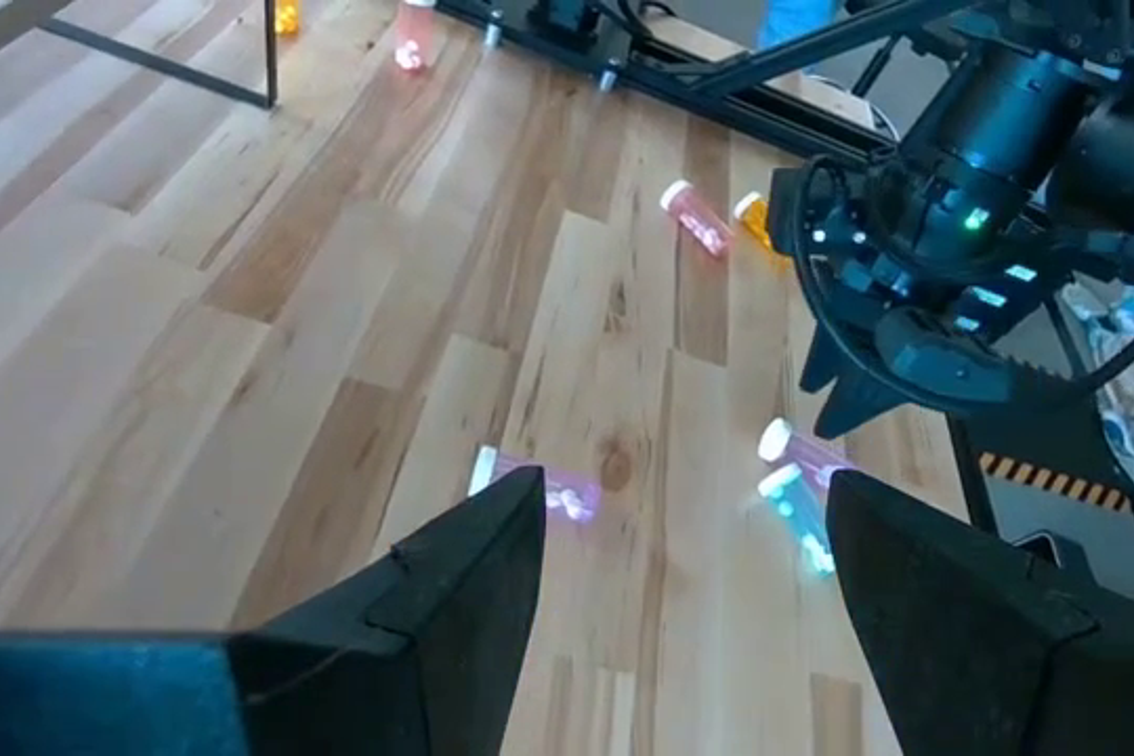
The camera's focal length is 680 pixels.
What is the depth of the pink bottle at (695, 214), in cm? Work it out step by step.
True size ≈ 6.1 cm
Edge pixels: (668, 187), (725, 244)
Size in the image = √((725 − 668)² + (244 − 187)²) = 81 px
Distance = focal length × true size / size in the image = 680 × 6.1 / 81 = 51.2 cm
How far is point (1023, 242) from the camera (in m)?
0.330
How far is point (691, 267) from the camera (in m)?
0.503
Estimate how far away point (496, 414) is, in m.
0.373
